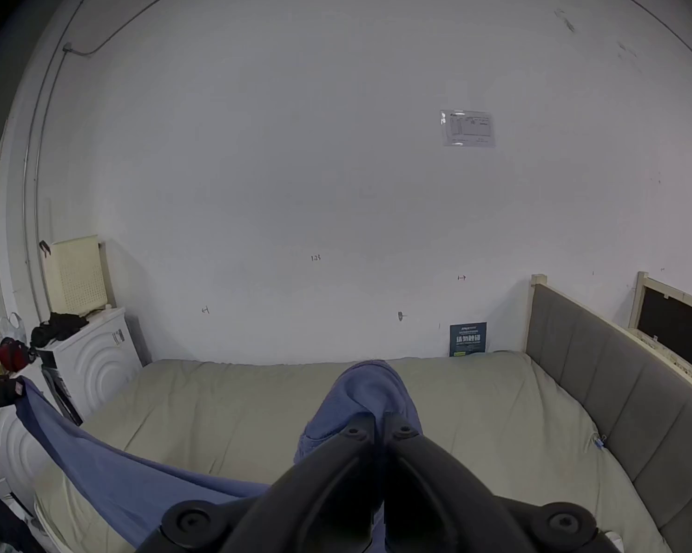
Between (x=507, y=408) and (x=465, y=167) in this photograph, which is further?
(x=465, y=167)

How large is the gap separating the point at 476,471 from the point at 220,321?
1.270 m

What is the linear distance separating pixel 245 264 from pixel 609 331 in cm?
139.3

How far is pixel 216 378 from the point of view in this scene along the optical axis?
1.083m

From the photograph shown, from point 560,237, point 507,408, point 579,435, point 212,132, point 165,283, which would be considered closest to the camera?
point 579,435

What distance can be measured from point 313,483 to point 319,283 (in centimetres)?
109.3

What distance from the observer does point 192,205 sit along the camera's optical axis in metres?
1.159

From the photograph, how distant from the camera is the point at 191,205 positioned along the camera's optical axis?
116.0cm

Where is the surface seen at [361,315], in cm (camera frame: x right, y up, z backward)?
(6.6, -17.3, -114.6)

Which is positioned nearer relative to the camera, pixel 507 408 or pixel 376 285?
pixel 507 408

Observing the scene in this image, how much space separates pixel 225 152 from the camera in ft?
3.551

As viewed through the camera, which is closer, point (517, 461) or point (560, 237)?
point (517, 461)

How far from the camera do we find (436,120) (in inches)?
36.65

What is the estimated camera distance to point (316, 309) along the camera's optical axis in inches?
46.02

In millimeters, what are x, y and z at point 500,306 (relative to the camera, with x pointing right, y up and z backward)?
(689, -123, -1041)

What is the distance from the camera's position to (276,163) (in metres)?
1.064

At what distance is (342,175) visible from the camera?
3.403 ft

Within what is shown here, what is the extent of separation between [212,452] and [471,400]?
855mm

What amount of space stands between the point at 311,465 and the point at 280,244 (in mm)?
1120

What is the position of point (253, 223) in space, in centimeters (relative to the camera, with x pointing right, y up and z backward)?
(-41.2, 24.0, -113.3)

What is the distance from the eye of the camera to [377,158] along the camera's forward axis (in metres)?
1.004

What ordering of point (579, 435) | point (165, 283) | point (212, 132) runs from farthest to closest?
point (165, 283) → point (212, 132) → point (579, 435)

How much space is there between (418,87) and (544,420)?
1310mm
